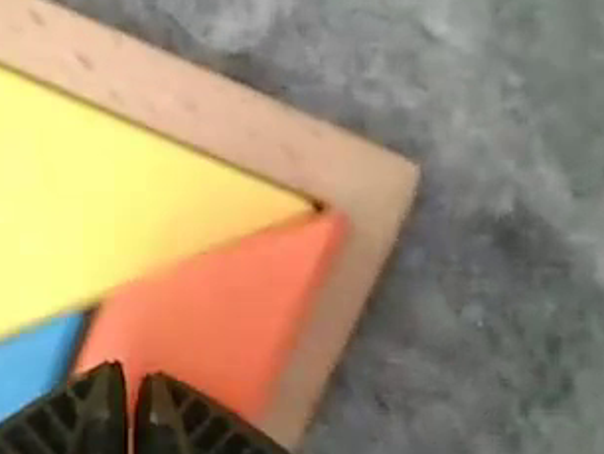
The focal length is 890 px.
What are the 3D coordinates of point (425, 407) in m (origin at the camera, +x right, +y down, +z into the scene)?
(0.019, 0.028, 0.142)

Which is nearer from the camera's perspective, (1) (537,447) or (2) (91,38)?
(2) (91,38)

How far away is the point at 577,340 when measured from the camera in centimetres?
14.1

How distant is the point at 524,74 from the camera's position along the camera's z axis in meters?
0.131

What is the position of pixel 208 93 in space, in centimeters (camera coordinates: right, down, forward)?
(-1.3, -1.8, 12.1)

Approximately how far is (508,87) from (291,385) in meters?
0.052

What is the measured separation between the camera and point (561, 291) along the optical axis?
0.455ft

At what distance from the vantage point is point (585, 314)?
140 millimetres

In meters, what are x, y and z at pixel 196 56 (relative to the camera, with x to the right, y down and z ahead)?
(-0.015, -0.024, 0.126)

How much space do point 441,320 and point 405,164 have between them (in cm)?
2.7

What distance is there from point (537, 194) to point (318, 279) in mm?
34

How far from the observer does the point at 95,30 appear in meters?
0.118

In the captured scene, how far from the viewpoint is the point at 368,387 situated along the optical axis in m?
0.140

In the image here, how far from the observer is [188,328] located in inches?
5.07

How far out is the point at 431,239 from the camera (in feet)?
0.444

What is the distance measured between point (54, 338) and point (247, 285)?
0.098 ft

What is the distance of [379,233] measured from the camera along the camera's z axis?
127 millimetres

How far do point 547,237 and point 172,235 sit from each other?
0.178ft
